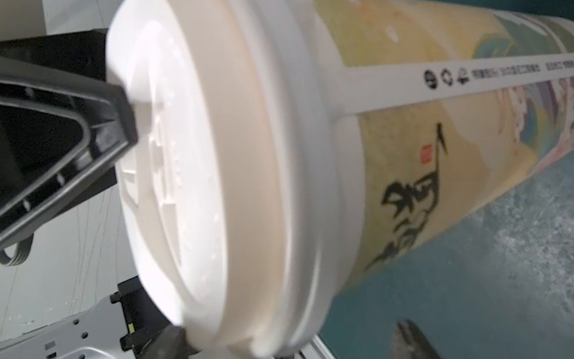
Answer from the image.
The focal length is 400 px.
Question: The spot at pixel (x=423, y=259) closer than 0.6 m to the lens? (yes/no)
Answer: yes

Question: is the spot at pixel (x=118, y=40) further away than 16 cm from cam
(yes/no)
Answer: no

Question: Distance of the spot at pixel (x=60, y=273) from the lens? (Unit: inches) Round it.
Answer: 27 in

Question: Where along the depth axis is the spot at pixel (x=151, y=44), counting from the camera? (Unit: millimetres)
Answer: 87 mm

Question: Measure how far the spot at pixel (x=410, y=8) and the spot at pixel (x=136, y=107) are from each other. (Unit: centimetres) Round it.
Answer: 8 cm

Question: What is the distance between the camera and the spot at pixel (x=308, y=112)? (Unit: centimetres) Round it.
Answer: 7 cm

